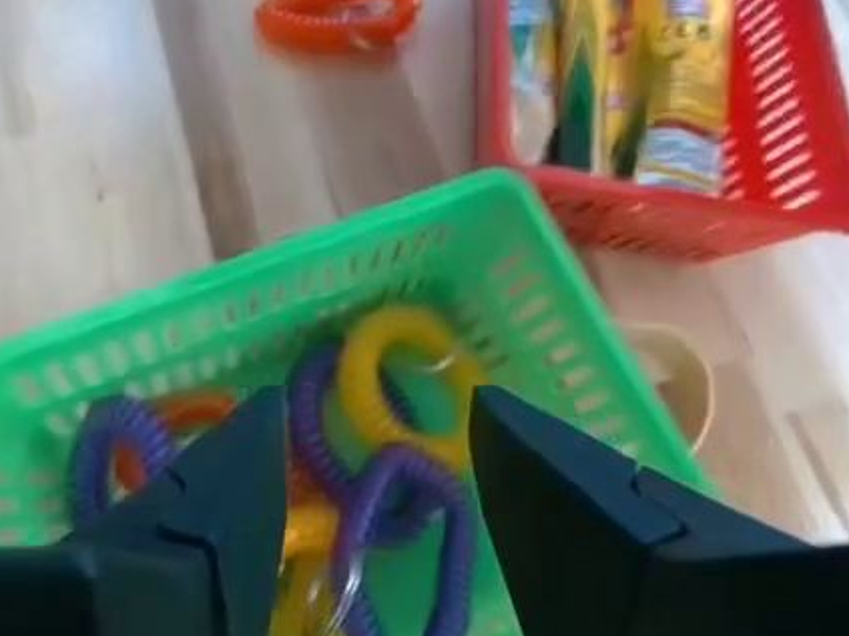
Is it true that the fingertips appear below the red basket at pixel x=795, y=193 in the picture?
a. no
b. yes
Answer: b
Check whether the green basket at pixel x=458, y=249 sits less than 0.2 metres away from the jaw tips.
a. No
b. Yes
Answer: b
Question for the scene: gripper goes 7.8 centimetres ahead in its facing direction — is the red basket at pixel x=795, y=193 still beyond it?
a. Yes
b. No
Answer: a
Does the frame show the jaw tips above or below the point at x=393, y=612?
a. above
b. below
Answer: a
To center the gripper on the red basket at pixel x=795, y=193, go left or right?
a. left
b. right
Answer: b
